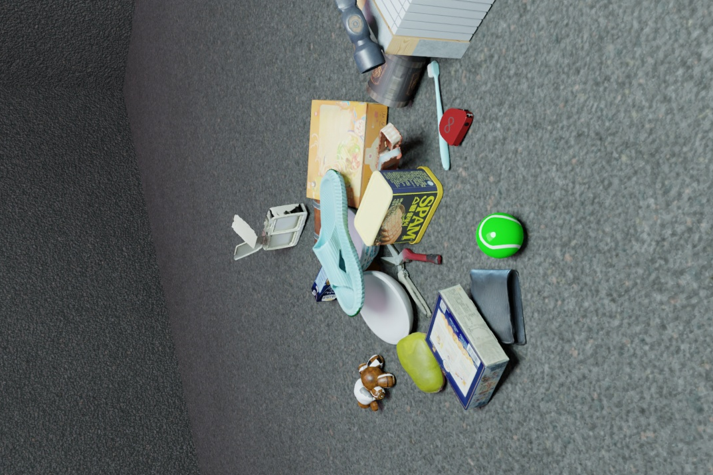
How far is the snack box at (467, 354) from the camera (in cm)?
95.2
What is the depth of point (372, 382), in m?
1.204
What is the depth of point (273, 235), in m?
1.434
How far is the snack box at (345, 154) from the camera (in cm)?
118.3
